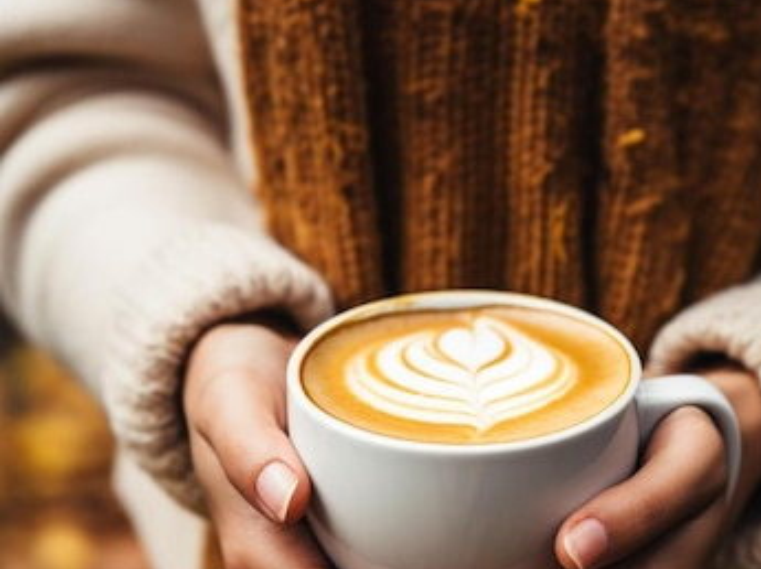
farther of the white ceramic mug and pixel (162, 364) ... Pixel (162, 364)
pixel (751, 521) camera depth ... 72.8 cm
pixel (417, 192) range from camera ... 76.4 cm
